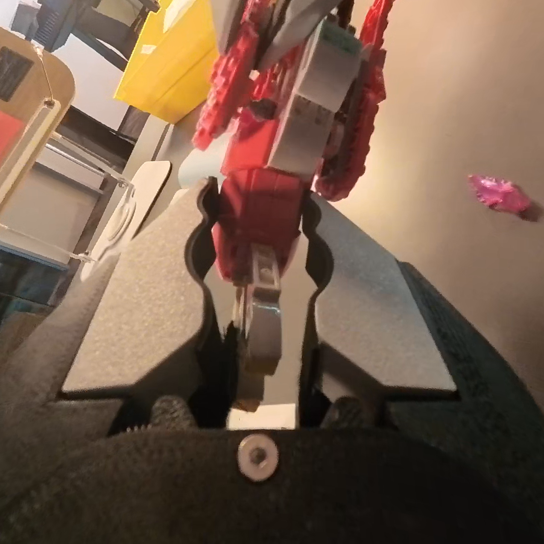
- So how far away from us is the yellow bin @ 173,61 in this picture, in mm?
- Approximately 424 mm.
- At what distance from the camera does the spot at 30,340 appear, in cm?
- The spot at 30,340 sits about 7.3 cm away.
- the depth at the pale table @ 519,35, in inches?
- The camera is 6.6 in from the pale table @ 519,35.
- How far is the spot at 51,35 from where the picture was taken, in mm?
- Roughly 1961 mm.
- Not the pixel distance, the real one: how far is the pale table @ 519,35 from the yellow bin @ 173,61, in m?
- My estimate is 0.402 m.
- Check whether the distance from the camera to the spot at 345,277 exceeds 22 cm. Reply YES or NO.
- NO.
